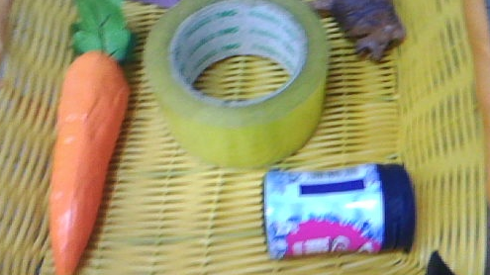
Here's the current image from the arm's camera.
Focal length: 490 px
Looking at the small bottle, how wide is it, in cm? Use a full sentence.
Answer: Edge to edge, the small bottle spans 4.3 centimeters.
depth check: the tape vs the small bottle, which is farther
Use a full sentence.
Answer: Of the tape and the small bottle, the more remote from the camera is the tape.
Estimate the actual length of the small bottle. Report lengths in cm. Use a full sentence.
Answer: Measured end to end, the small bottle is approximately 7.7 centimeters.
